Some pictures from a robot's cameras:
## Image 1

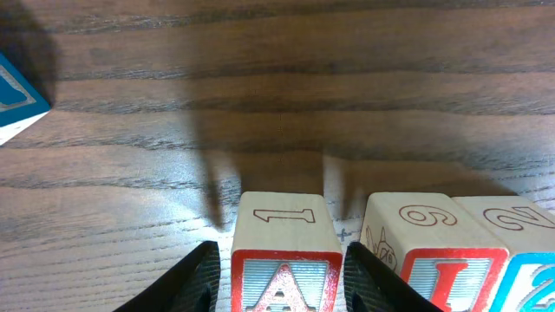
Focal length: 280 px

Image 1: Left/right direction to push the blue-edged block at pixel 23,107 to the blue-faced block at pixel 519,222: right.
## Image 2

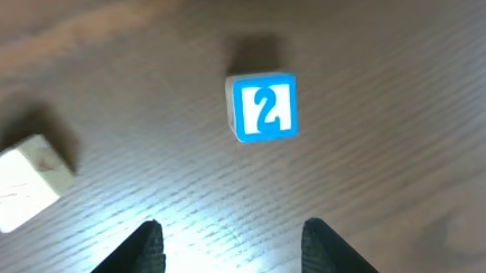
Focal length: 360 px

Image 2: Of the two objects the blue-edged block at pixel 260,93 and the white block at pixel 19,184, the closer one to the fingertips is the blue-edged block.
